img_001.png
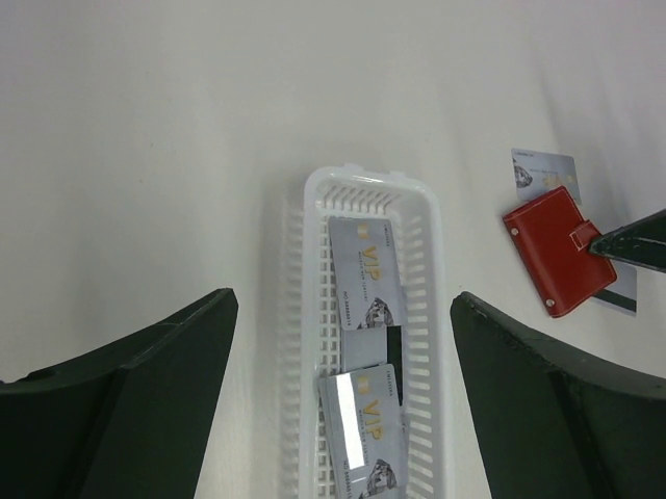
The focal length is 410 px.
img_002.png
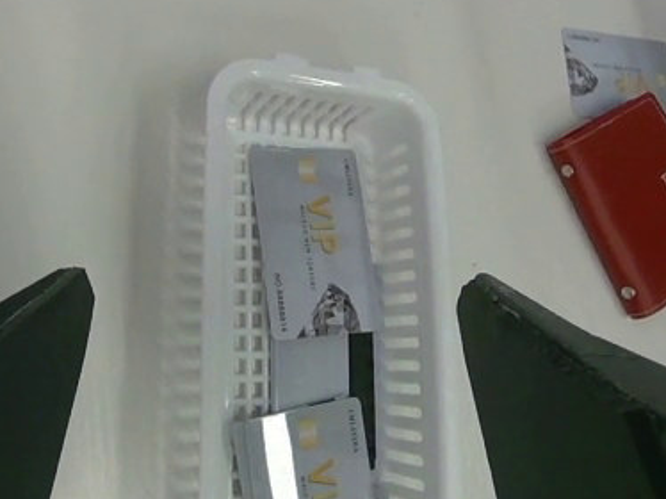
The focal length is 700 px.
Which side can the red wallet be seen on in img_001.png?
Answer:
right
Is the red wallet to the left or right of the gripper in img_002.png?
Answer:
right
